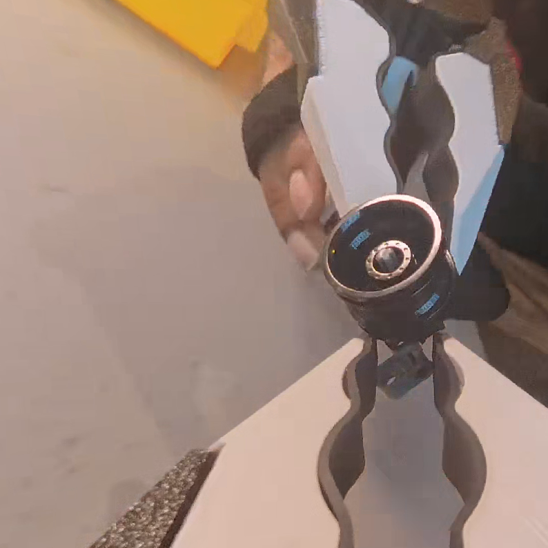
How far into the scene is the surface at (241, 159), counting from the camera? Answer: Approx. 38.3 centimeters
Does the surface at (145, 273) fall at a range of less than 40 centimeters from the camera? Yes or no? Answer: Yes
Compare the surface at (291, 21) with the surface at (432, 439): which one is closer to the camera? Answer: The surface at (291, 21)
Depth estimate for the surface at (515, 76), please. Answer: Approx. 21.9 centimeters
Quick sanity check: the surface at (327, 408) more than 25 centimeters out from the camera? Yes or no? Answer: No
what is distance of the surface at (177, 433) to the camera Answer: Approx. 20.2 centimeters
